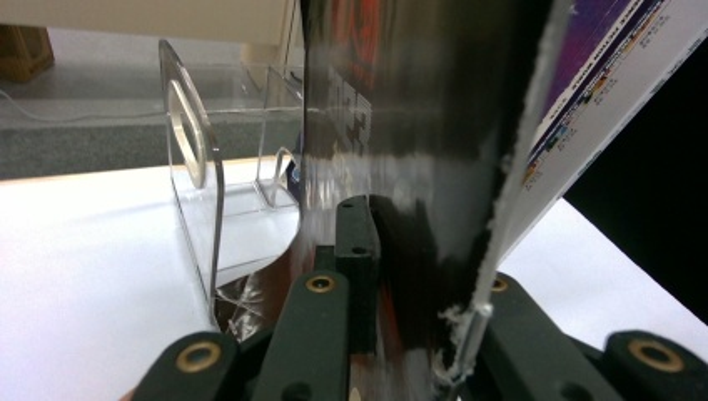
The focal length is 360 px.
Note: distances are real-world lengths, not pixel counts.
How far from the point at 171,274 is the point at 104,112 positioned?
4.846 feet

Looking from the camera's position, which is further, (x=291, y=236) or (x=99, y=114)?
(x=99, y=114)

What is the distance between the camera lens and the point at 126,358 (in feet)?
0.740

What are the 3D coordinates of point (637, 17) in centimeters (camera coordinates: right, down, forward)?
(12.8, -8.3, 16.2)

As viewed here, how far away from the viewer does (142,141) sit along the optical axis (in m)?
1.367

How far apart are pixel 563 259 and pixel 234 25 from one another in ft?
4.603

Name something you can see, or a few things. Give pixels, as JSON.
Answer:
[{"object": "glossy cover", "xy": [418, 124]}, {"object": "clear acrylic stand", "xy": [197, 192]}]

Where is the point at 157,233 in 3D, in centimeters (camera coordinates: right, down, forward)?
(-16.2, 2.7, 29.8)

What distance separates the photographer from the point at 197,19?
130.5 centimetres

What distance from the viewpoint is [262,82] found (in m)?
0.294

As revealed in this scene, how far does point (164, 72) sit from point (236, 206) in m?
0.136

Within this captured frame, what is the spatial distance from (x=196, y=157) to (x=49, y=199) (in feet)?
0.621

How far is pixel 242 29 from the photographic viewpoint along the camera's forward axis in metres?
1.406

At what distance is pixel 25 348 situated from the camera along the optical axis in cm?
21.7

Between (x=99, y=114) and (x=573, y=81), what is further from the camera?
(x=99, y=114)

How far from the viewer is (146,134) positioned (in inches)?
55.01

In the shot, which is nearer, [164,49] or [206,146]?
[206,146]

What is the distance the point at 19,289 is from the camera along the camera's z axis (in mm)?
240
